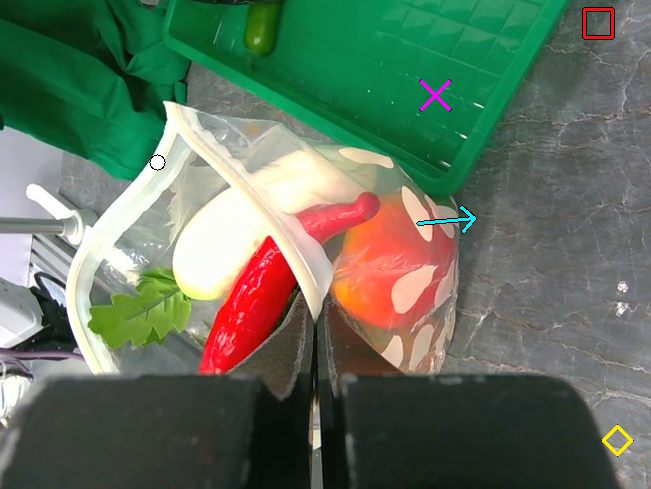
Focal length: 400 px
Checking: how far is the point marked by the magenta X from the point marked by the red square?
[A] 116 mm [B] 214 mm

A

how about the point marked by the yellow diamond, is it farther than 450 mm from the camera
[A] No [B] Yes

A

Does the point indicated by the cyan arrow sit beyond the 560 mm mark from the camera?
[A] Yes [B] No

B

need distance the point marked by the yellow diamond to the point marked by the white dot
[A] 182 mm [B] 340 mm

B

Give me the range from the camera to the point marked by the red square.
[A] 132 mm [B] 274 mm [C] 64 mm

B

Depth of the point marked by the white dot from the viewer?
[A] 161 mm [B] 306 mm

A

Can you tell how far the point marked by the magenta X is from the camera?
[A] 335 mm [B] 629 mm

A

